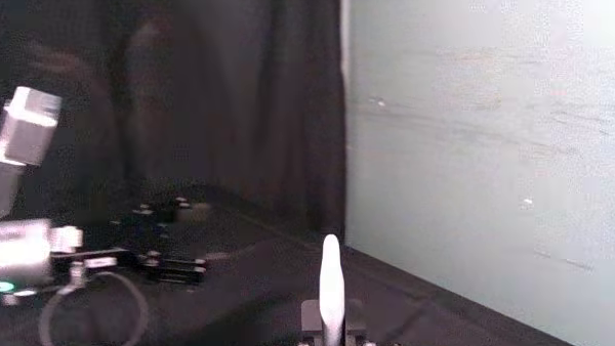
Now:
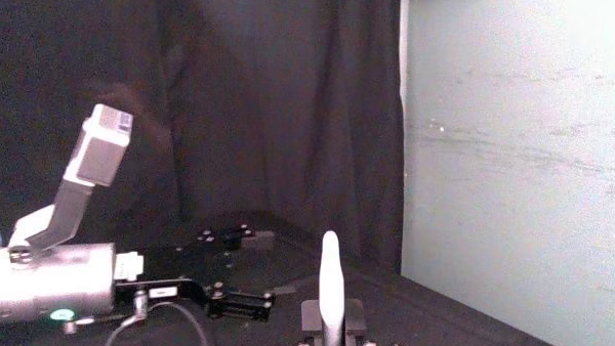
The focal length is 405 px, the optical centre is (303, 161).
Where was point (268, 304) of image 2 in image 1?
[201, 269]
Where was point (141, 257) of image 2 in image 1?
[78, 231]
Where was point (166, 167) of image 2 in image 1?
[110, 143]
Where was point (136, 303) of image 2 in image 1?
[74, 273]
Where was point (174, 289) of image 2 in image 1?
[111, 259]
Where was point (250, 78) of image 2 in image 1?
[194, 53]
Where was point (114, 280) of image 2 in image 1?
[51, 253]
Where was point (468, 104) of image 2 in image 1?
[405, 80]
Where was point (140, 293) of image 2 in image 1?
[78, 263]
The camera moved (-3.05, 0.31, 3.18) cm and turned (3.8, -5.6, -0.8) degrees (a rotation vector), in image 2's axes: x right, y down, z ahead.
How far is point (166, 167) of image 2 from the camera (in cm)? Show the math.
In image 1: (110, 143)
Lens distortion: small
Without the rotation = (110, 143) rotated by (-3.8, 5.6, 0.8) degrees = (157, 168)
Parallax in x = 157 − 166 = -9 px, too small to triangulate
Depth ≈ 79.1 cm
